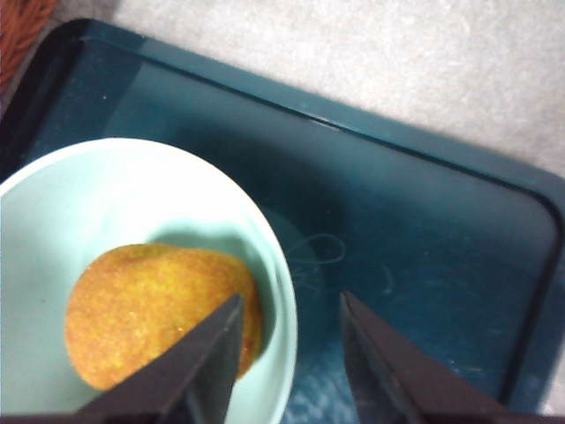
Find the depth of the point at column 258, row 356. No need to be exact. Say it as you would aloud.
fourteen centimetres

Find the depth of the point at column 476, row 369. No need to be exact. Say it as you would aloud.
sixteen centimetres

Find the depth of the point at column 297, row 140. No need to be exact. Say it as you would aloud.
eighteen centimetres

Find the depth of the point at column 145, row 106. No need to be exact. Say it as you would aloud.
nineteen centimetres

